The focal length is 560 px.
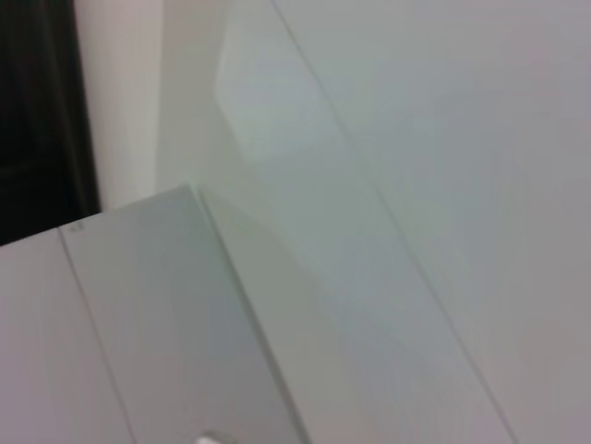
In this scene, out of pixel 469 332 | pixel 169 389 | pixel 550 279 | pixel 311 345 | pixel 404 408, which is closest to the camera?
pixel 550 279

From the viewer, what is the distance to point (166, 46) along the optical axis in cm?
121.8

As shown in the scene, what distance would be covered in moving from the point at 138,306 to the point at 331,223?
72.6cm

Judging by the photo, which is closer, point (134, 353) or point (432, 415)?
point (432, 415)

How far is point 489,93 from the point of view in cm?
49.0

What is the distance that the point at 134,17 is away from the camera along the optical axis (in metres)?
1.357

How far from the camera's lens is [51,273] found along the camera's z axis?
1366mm

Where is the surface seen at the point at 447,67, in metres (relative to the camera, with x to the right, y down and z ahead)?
(0.136, -0.145, 0.524)

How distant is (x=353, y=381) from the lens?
0.933 meters

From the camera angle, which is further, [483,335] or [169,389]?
[169,389]

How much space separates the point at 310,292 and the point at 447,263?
395mm

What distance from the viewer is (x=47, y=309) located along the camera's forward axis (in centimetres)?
134.5

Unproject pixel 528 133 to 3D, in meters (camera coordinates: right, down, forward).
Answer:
(0.188, -0.075, 0.468)

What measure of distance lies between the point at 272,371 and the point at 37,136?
286.5cm

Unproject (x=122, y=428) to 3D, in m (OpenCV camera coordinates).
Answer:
(-0.412, 0.470, 1.296)

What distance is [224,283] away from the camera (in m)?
1.385

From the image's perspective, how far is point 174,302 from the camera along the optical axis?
1.369 m

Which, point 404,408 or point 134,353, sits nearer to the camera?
point 404,408

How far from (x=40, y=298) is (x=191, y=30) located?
0.743m

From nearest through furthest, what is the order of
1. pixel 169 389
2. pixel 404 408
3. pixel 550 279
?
pixel 550 279
pixel 404 408
pixel 169 389

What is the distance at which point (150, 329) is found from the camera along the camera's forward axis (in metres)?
1.352

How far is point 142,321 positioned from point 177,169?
40.0 cm

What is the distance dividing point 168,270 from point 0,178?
3413 mm
